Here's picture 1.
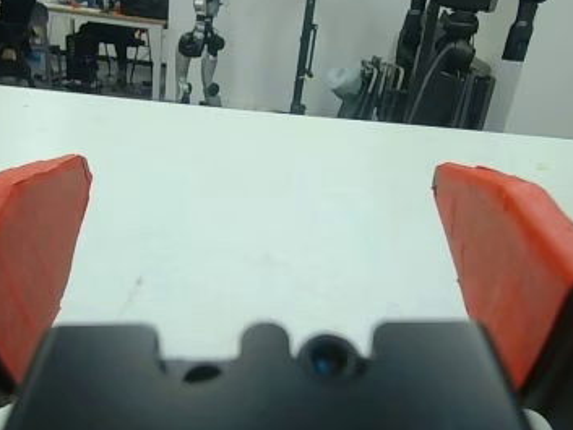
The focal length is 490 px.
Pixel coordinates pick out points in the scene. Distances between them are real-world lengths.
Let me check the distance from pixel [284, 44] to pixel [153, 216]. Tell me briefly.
approx 190.3 cm
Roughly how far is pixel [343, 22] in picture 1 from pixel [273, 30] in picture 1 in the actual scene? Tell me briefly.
Around 31.6 cm.
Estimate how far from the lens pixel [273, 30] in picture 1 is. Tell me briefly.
Depth: 204.7 cm.
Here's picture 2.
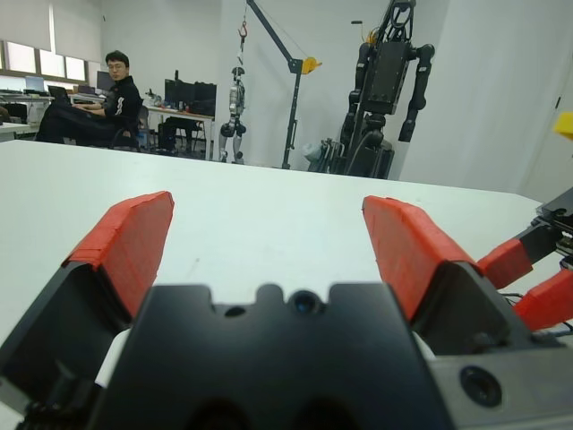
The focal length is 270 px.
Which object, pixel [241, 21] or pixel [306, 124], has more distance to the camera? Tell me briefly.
Pixel [306, 124] is the farther one.
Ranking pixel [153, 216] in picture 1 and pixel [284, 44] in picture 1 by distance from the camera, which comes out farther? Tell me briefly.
My answer is pixel [284, 44] in picture 1.
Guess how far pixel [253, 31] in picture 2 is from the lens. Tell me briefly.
182.9 cm or so.
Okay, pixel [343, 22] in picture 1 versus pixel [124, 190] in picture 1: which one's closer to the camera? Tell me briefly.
The closer one is pixel [124, 190] in picture 1.
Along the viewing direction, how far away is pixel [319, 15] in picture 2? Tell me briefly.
Pixel [319, 15] in picture 2 sits about 190.9 cm away.
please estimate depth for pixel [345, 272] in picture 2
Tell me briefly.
It's about 26.6 cm away.
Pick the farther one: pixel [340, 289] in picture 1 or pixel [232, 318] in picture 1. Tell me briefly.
Probably pixel [340, 289] in picture 1.
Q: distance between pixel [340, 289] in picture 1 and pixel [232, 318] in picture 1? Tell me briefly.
Approximately 6.9 cm.
